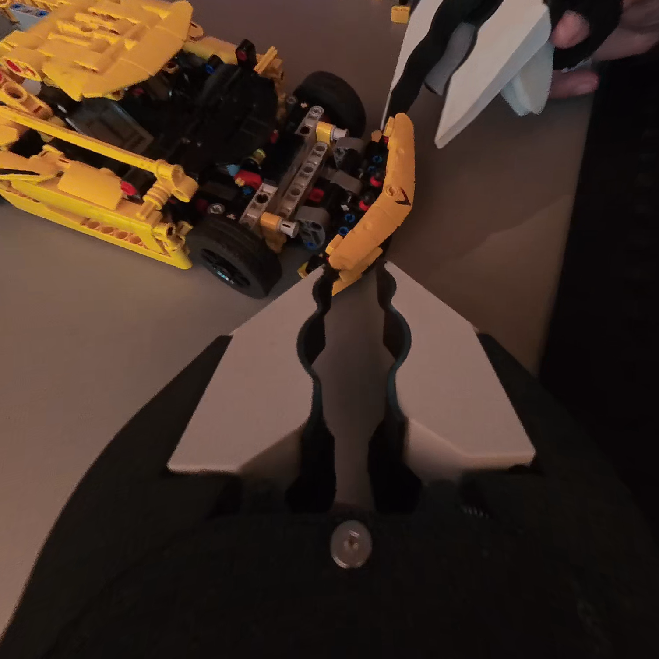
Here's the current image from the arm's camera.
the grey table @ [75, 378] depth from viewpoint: 16.9 cm
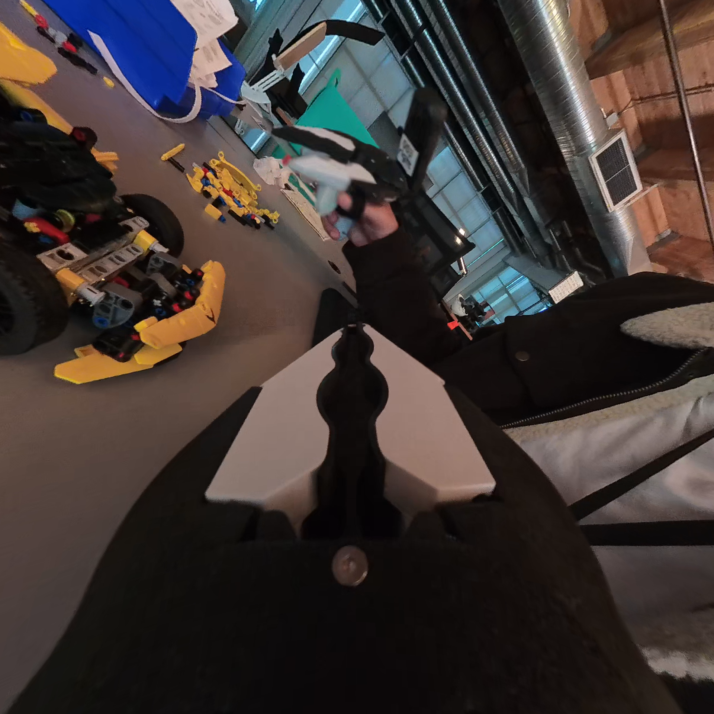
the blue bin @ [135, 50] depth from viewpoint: 34.2 cm
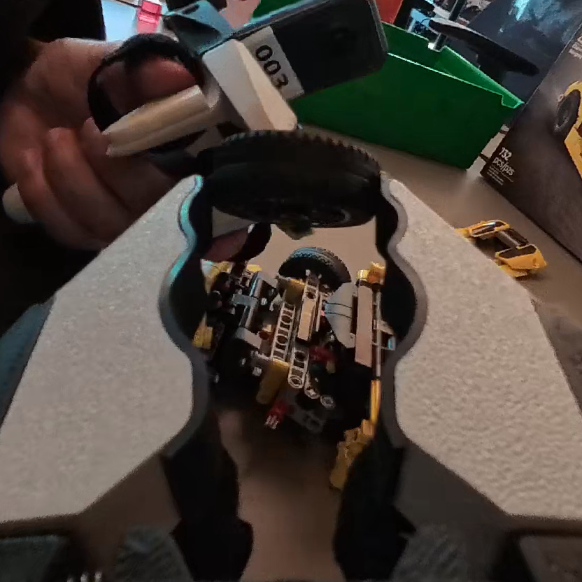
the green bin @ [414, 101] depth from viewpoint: 61.6 cm
